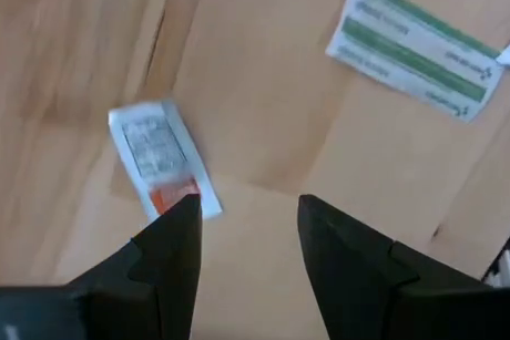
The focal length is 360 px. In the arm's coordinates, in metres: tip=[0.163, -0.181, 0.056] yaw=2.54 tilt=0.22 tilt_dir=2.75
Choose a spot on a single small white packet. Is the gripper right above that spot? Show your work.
Single small white packet: pixel (160, 157)
Where the gripper would land: (216, 156)
Error right in the picture ~ -0.025 m
Error up in the picture ~ 0.001 m
Picture right, in the arm's axes = (cos(yaw), sin(yaw)) = (cos(2.54), sin(2.54)) = (-0.824, 0.566)
Picture up, in the arm's axes = (-sin(yaw), cos(yaw)) = (-0.566, -0.824)
Move = error right * picture right + error up * picture up = -0.025 * (-0.824, 0.566) + 0.001 * (-0.566, -0.824) = (0.020, -0.015) m
Target = tip + move = (0.163, -0.181) + (0.020, -0.015) = (0.183, -0.196) m
Distance to move = sqrt(0.020**2 + (-0.015)**2) = 0.025 m
Lined up (within 0.02 m)? 0.025 >= 0.02, so no
